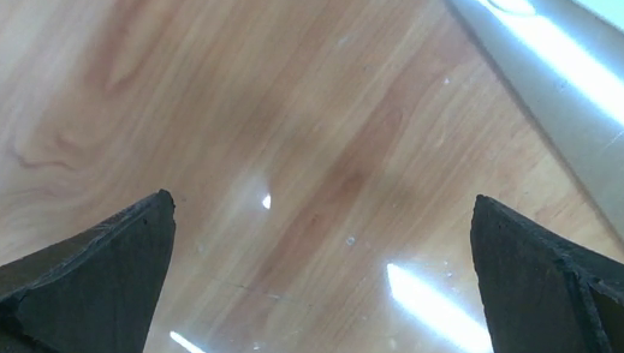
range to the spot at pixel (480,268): 14.2 cm.
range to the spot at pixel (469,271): 19.8 cm.
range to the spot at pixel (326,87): 18.9 cm.
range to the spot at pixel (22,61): 19.1 cm.
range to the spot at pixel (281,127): 19.2 cm.
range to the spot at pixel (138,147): 19.5 cm.
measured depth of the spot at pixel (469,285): 19.9 cm.
